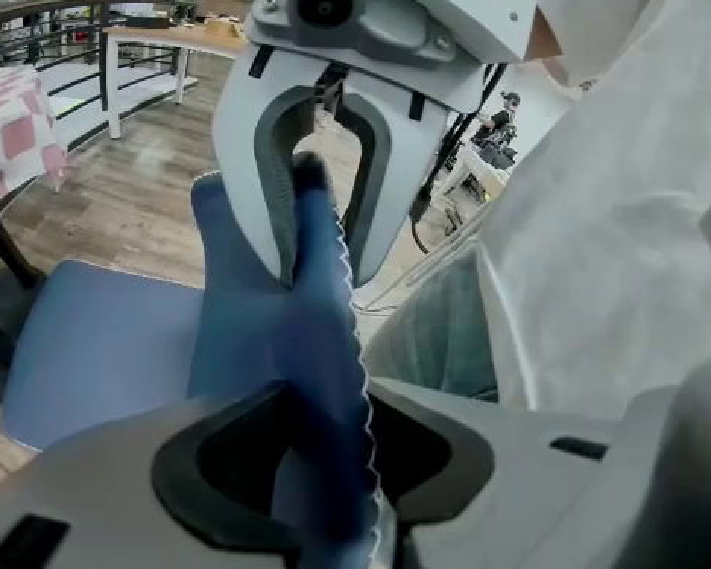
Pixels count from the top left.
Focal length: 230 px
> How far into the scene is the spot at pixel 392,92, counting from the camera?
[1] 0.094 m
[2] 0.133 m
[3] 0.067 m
[1] 0.094 m
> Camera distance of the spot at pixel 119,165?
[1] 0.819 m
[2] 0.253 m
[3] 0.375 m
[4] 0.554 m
[1] 0.819 m
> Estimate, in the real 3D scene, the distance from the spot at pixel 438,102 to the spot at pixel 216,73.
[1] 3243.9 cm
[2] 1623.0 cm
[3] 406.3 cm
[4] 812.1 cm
[3] 406.3 cm
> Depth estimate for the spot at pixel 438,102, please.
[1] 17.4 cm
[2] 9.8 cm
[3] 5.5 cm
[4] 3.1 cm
[2] 9.8 cm
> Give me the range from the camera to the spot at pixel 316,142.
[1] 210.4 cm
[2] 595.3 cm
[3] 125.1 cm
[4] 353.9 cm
[1] 210.4 cm
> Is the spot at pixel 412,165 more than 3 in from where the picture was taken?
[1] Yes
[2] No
[1] Yes
